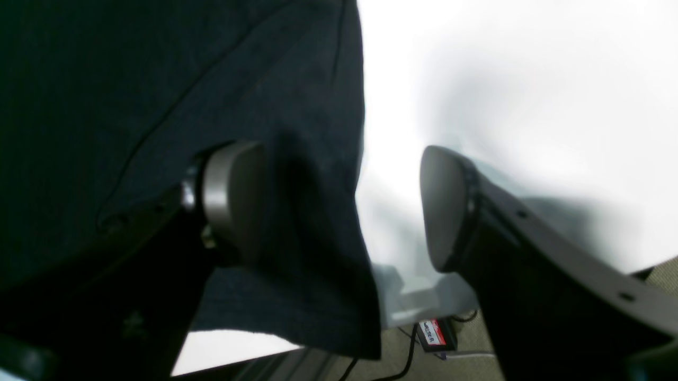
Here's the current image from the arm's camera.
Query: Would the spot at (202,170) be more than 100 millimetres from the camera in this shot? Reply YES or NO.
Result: NO
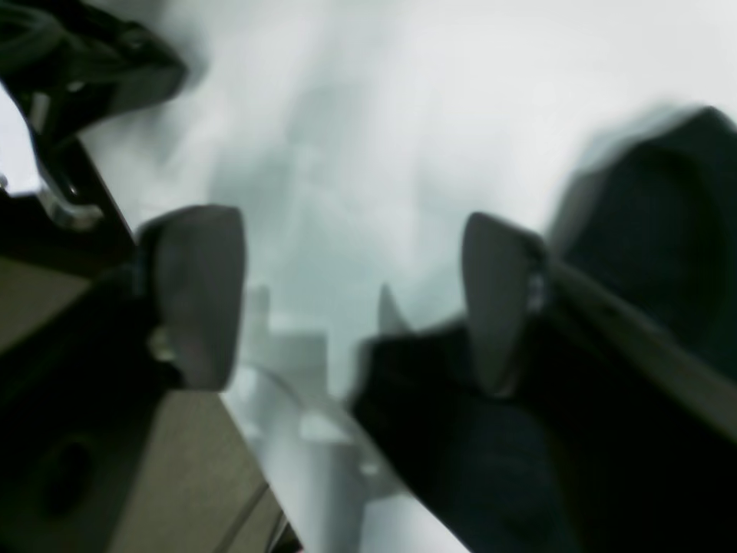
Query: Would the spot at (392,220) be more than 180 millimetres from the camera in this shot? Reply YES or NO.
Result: YES
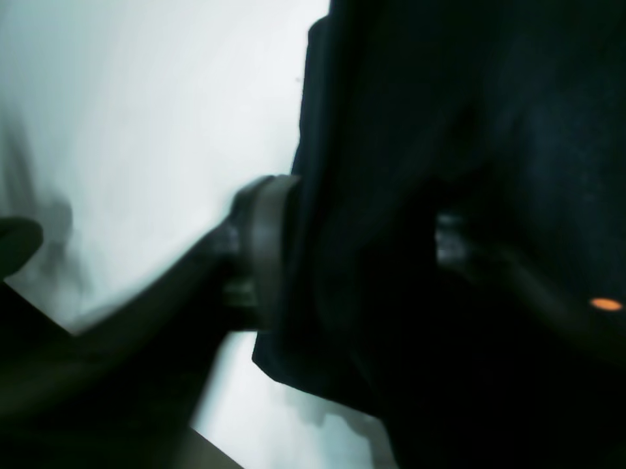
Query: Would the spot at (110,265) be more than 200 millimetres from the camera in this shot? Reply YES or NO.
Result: YES
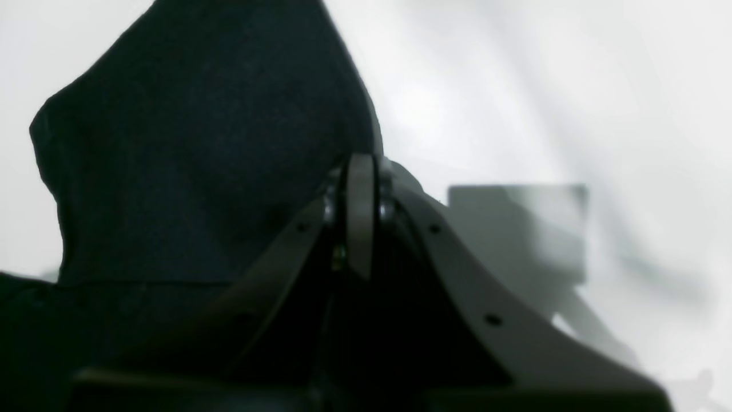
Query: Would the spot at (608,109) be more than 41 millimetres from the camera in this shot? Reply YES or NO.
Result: YES
